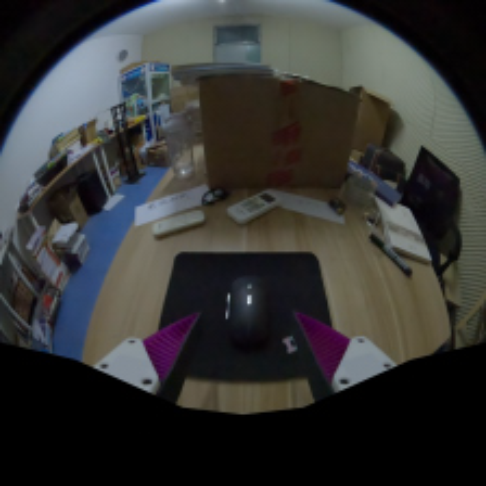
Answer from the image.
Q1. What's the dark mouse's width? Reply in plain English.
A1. Probably around 5.0 cm.

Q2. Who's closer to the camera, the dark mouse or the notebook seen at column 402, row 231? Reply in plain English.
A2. It's the dark mouse.

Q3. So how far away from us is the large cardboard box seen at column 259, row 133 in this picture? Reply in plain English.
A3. Its depth is about 38.7 cm.

